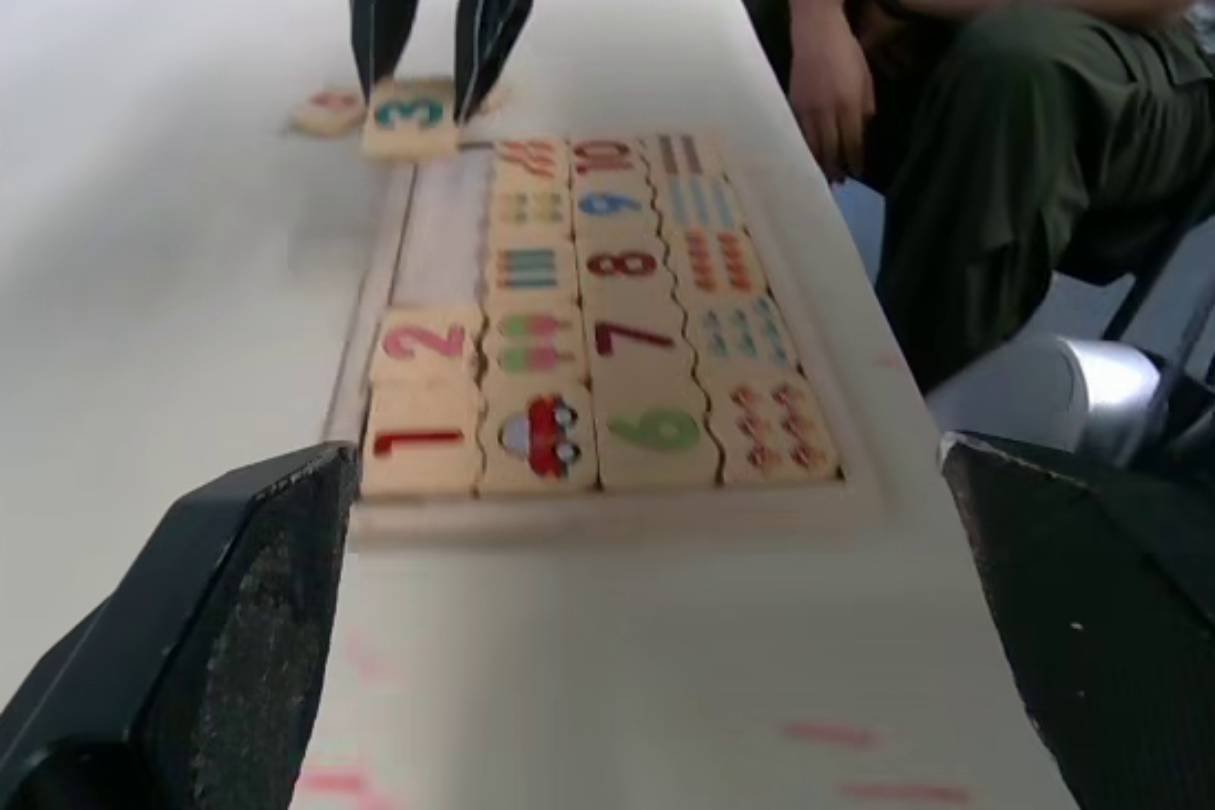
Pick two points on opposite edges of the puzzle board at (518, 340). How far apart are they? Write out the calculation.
True span ≈ 13.4 cm
Edge pixels: (347, 346), (812, 330)
Span in pixels = √((812 − 347)² + (346 − 330)²) = 465 px
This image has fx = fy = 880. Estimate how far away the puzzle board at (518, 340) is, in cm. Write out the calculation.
Distance = focal length × true span / span in pixels = 880 × 13.4 / 465 = 25.4 cm
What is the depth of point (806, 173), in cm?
33.3
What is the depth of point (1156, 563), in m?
0.067
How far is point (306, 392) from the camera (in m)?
0.236
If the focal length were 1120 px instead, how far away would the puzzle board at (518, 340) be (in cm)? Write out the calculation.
Distance = focal length × true span / span in pixels = 1120 × 13.4 / 465 = 32.3 cm
